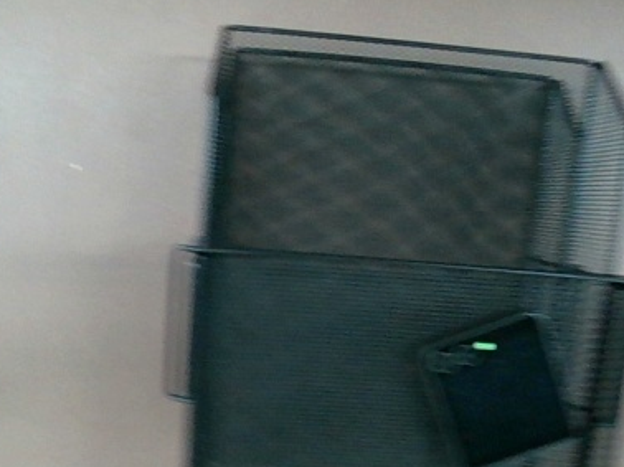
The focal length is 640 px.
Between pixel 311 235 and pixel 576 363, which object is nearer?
pixel 576 363

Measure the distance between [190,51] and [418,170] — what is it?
19.1 centimetres

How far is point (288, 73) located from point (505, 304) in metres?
0.230

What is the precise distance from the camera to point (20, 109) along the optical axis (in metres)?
0.468

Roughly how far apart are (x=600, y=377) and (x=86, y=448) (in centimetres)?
37.6

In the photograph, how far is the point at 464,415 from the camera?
0.363 meters

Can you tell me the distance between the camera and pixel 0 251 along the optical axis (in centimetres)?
47.3

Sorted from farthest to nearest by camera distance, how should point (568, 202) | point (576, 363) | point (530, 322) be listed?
1. point (568, 202)
2. point (576, 363)
3. point (530, 322)

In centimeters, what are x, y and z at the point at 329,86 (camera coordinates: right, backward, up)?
(1.2, -48.3, 10.7)

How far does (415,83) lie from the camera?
49.0cm

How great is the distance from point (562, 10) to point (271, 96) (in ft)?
0.736

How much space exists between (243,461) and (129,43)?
0.331 meters

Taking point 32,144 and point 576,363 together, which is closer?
point 576,363

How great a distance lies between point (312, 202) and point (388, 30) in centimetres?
13.7

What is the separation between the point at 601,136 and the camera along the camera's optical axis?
417mm

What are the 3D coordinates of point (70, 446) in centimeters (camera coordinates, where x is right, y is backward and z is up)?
(-19.4, -48.6, -17.0)

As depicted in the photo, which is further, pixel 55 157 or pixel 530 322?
pixel 55 157

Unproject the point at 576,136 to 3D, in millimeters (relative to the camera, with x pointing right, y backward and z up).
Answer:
(180, -454, 65)

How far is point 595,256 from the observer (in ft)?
1.339

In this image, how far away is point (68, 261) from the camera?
1.567 ft

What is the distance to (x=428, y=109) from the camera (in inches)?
19.38

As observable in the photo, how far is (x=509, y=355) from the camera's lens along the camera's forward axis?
36.3 cm

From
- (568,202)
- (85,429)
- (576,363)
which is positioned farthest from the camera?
(85,429)
